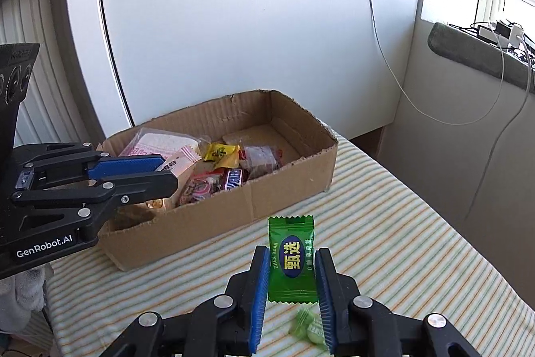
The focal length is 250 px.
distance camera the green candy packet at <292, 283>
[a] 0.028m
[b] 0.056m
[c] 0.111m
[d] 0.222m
[c]

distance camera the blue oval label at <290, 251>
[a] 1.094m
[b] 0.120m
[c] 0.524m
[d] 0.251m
[b]

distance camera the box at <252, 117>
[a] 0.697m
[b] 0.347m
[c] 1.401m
[b]

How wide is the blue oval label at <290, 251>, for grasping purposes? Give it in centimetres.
1.3cm

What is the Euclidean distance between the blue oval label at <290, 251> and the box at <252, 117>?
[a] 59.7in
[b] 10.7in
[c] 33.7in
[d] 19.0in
[b]

